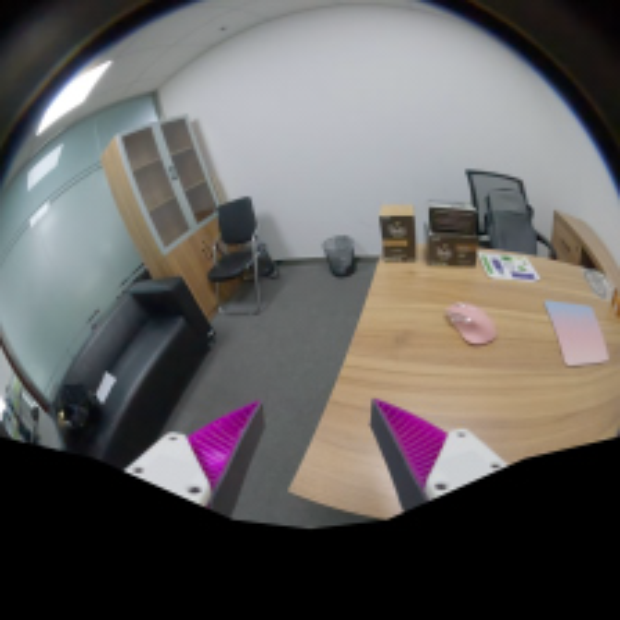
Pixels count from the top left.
Prompt: depth from camera for the small pink mouse
(in feet) Number only.
Response: 1.3

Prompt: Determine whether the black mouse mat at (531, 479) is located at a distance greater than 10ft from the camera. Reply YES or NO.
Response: not in frame

Prompt: If you measured from the camera, would the point at (159, 264) or the point at (300, 283) be closer?
Response: point at (159, 264)

Prompt: Locate a black sofa and estimate the distance from the camera (feet).
Response: (117, 361), 4.3ft

Prompt: Where in the image do you see a wooden cabinet, and how far from the camera (in feet)?
Response: (167, 189), 5.0ft

Prompt: Need depth of the point at (388, 314) from the camera. (in feet) Number only.
Response: 1.7

